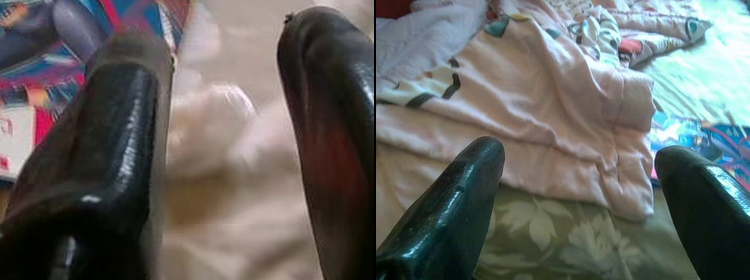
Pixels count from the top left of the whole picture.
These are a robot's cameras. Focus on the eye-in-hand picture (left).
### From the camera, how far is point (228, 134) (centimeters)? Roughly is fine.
26

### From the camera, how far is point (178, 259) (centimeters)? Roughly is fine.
24

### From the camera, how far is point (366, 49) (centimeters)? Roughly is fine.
8

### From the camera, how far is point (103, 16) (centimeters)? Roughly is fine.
29

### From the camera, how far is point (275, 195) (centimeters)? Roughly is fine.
25

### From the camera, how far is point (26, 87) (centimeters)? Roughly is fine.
27

